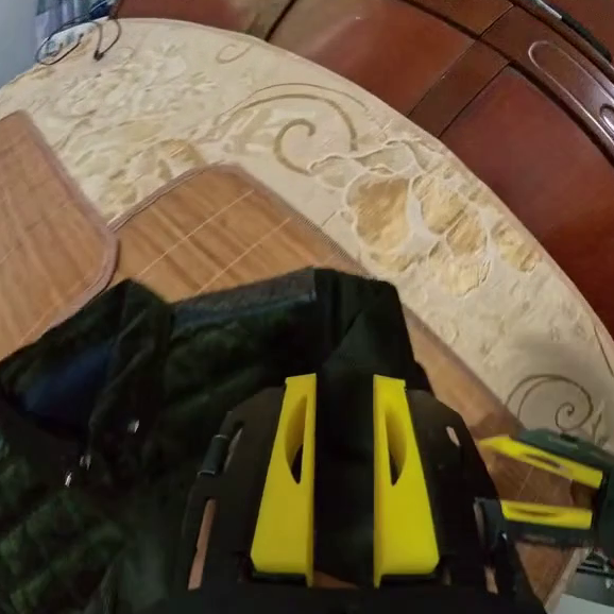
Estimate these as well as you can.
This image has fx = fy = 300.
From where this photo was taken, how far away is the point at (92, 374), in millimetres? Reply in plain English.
The point at (92, 374) has a depth from the camera of 248 millimetres.

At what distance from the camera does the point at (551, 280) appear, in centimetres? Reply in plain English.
The range from the camera to the point at (551, 280) is 36.9 centimetres.

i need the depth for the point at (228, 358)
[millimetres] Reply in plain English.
Relative to the camera, the point at (228, 358) sits at a depth of 296 millimetres.

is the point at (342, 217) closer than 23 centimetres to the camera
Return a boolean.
false

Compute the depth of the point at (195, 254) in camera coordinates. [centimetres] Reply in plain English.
The point at (195, 254) is at a depth of 35.4 centimetres.

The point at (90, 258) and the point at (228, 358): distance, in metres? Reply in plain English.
Taking depth into account, the point at (90, 258) and the point at (228, 358) are 0.218 metres apart.

